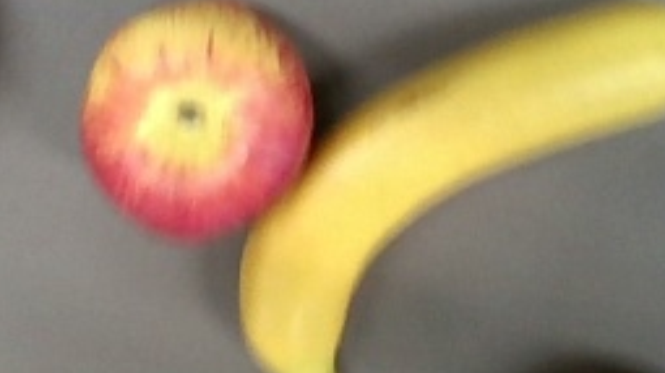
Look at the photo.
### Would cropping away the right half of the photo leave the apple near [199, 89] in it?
yes

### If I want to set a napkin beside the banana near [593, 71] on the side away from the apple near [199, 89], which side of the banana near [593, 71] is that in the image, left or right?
right

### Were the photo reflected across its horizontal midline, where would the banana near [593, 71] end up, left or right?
right

